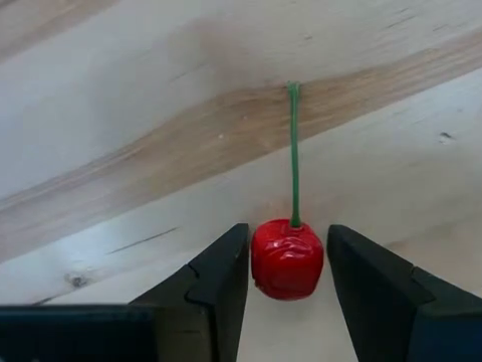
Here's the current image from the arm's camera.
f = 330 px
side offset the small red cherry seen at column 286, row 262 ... Left: 0.4 cm.
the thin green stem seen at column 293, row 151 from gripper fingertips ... 3.0 cm.
